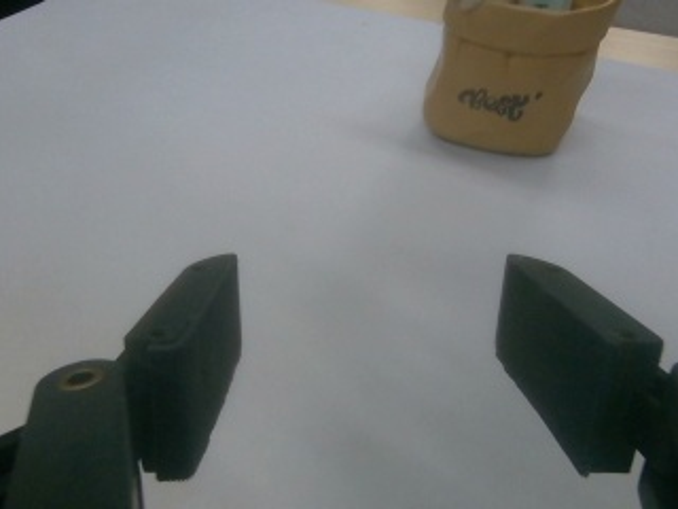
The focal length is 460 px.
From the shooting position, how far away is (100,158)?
0.936 ft

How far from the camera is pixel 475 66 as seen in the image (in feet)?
0.722

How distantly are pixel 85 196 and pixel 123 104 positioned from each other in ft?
0.312

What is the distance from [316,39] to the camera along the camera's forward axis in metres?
0.370

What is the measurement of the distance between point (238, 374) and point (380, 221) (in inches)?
4.02

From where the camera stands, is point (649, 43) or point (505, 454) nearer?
point (505, 454)

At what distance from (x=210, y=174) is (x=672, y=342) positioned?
23.7cm

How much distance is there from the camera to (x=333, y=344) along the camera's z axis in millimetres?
192

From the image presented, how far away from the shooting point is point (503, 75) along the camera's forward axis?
0.216 m

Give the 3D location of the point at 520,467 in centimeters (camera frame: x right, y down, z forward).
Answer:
(6.2, 7.3, 15.7)

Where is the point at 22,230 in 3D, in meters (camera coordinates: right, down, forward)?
(-0.175, -0.013, 0.249)

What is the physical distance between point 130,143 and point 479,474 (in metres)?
0.272

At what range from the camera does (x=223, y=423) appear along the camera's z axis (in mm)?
174

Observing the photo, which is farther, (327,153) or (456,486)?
(327,153)

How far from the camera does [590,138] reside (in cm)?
26.4

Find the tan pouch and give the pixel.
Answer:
[515, 81]

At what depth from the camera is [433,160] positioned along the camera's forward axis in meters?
0.263

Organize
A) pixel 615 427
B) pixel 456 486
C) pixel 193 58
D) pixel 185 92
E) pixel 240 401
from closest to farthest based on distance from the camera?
pixel 615 427 < pixel 456 486 < pixel 240 401 < pixel 185 92 < pixel 193 58
